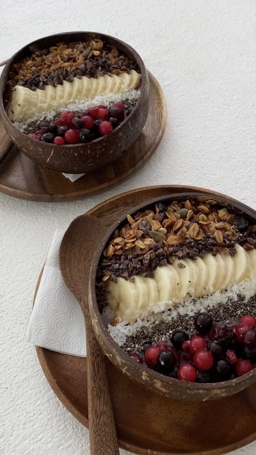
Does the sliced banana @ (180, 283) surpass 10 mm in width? yes
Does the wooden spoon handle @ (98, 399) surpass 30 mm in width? no
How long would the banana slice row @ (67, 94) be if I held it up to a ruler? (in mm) 124 mm or so.
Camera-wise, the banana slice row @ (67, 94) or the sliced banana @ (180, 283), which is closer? The sliced banana is in front.
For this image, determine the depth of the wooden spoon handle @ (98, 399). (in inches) 18.3 in or so.
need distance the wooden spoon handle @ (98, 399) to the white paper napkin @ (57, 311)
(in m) I get 0.080 m.
